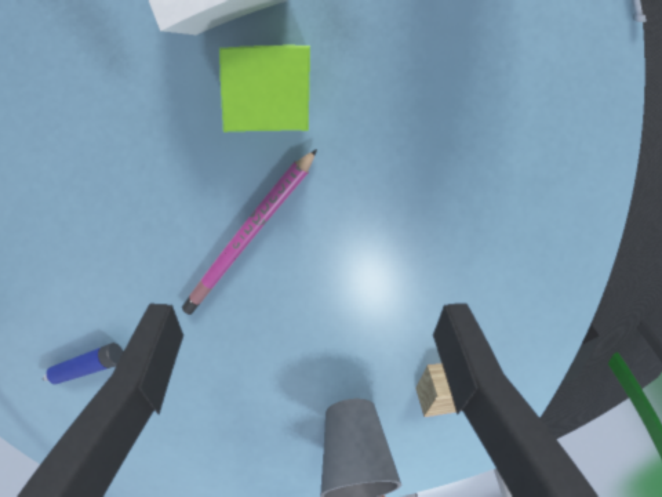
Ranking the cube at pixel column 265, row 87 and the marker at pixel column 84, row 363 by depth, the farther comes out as the marker.
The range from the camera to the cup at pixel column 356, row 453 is 22.6cm.
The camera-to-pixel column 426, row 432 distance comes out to 34.7cm.
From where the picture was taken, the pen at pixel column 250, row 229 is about 16.2cm away.
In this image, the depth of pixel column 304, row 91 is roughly 10.7cm.
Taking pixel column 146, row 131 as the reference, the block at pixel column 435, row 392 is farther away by 10.3cm.
